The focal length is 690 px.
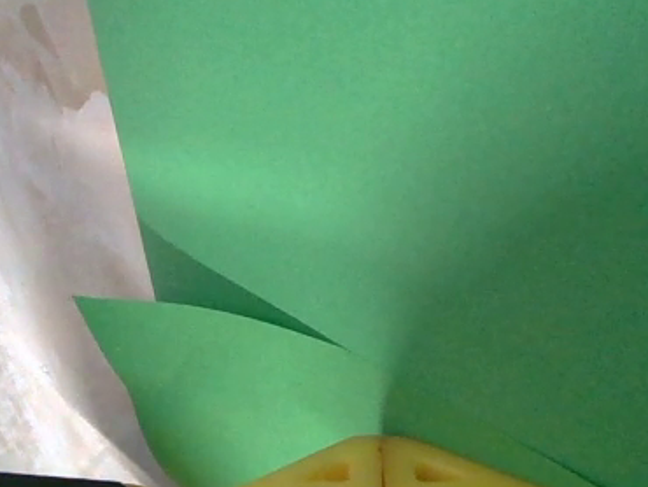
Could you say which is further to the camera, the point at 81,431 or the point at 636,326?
the point at 81,431

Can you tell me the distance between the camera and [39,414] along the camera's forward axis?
0.819ft

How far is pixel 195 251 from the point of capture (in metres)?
0.116

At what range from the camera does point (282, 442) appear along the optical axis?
110mm

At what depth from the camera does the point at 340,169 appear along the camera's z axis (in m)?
0.081

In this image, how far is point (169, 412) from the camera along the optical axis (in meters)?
0.135

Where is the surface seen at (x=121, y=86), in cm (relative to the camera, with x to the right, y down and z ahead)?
(-3.4, -2.6, 11.7)

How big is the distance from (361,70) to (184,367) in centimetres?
7.1

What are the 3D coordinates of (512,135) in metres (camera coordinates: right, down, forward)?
(0.017, -0.010, 0.062)

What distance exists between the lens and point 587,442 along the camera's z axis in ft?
0.221

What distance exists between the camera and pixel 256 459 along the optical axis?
0.387ft

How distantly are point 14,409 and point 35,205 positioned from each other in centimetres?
14.0

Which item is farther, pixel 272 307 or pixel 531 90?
pixel 272 307

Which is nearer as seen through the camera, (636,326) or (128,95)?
(636,326)

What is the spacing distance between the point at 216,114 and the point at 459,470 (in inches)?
2.24

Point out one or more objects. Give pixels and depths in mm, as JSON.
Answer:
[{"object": "paper", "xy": [466, 100], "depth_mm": 64}]

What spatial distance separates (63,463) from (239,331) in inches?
6.72

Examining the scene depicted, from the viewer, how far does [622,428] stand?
63 millimetres
